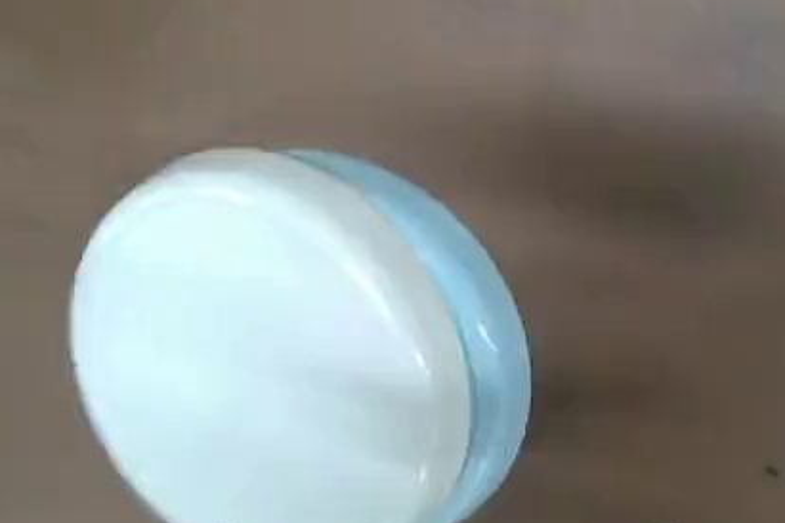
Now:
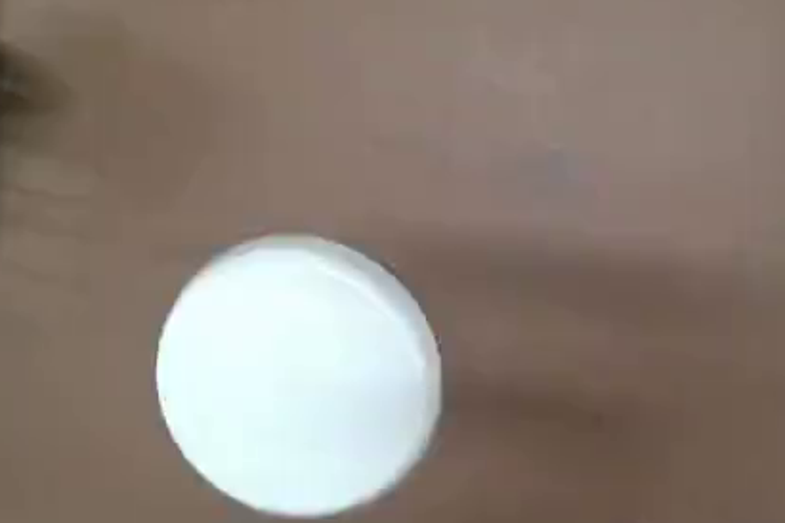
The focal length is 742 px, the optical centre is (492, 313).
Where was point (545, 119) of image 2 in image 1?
out of view
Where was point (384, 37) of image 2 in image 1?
out of view
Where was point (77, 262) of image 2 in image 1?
out of view
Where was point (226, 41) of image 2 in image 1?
out of view
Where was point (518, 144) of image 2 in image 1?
[682, 24]
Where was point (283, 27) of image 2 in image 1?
out of view
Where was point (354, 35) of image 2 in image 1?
out of view
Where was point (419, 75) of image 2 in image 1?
out of view
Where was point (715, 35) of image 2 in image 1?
out of view
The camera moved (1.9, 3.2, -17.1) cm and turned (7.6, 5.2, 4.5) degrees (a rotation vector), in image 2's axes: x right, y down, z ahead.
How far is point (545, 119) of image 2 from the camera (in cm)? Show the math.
In image 1: out of view, so can't triangulate
Depth by eye: about 42.8 cm
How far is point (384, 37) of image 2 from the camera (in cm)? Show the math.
In image 1: out of view, so can't triangulate
Depth by eye: about 42.6 cm
